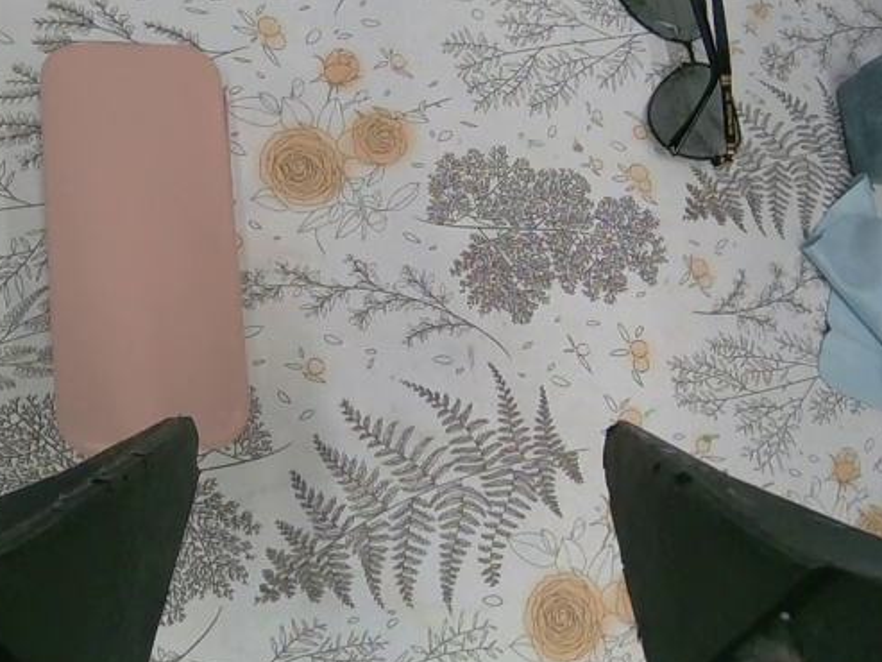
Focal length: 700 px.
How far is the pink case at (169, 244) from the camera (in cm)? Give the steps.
True size ≈ 6.9 cm
Endpoints: (48, 251), (237, 241)
Size in pixels = sqrt((237 - 48)^2 + (251 - 241)^2) = 189 px
Distance from the camera = focal length * true size / size in pixels = 700 * 6.9 / 189 = 25.6 cm
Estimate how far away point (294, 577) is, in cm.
28.7
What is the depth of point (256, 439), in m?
0.293
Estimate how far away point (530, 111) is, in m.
0.360
